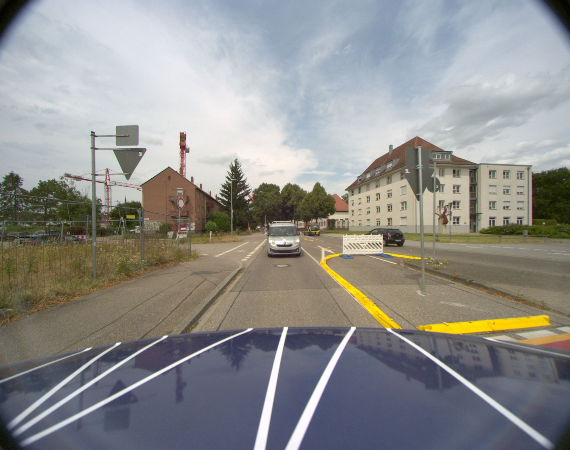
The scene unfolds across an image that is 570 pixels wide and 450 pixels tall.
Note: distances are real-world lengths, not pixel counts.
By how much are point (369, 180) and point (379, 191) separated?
4042 mm

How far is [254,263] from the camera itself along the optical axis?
30.9 ft

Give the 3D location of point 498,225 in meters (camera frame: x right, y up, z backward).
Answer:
(37.21, 0.29, -35.12)

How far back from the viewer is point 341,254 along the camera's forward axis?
38.4 ft

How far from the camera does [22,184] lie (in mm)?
63913

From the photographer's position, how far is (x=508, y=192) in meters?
35.7

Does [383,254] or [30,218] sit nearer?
[383,254]

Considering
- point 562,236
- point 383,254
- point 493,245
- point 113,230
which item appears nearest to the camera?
point 383,254

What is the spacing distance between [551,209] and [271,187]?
80.0 meters

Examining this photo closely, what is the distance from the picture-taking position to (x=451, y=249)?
46.5ft

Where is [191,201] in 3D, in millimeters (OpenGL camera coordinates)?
(-18281, 5013, -38610)

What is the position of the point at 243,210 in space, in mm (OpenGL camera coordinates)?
(-10600, 4156, -49458)

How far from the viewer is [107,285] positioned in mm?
4968

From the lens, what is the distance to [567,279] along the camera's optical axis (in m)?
6.05

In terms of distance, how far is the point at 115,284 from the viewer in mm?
5071

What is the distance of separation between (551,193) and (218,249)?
289 feet

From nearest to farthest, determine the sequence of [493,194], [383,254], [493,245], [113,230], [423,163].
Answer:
[423,163]
[383,254]
[493,245]
[493,194]
[113,230]

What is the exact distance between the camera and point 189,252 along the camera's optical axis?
29.8ft

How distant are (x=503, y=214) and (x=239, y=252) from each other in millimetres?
46901

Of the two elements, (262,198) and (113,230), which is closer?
(113,230)

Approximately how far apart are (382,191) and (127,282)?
43762mm

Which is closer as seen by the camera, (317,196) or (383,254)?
(383,254)

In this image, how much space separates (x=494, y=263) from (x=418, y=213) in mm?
27633
